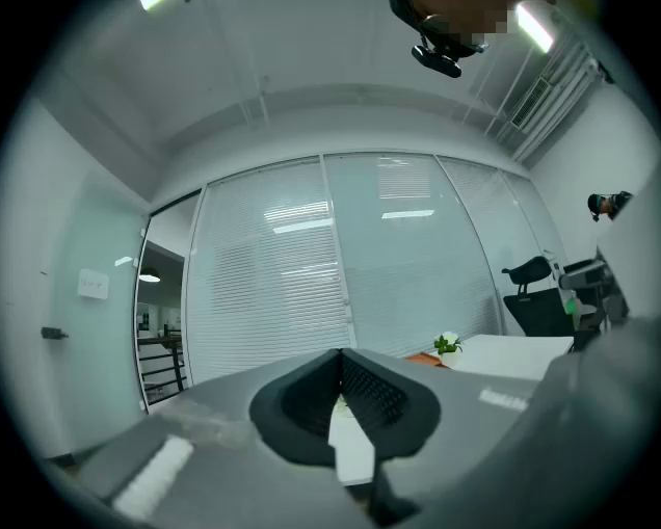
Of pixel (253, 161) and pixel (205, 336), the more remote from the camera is pixel (253, 161).
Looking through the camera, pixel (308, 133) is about 1.22 metres away.
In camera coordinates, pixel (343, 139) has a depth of 1.18 metres.
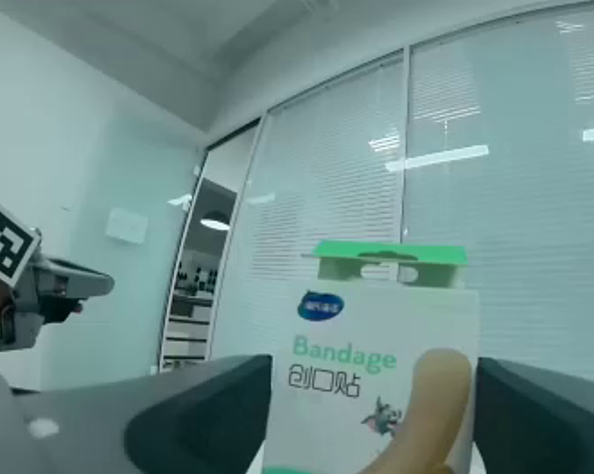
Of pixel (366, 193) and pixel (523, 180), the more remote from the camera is pixel (366, 193).
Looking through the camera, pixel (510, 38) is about 0.70 metres away.
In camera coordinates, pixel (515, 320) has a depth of 0.54 metres.
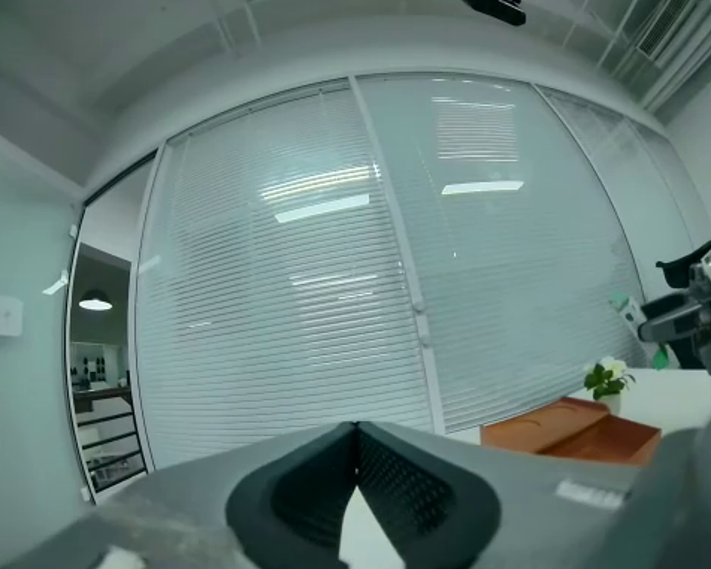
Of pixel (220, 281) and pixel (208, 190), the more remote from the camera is pixel (208, 190).
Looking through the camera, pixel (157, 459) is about 0.54 metres away.
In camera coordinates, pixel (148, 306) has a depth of 0.69 metres.
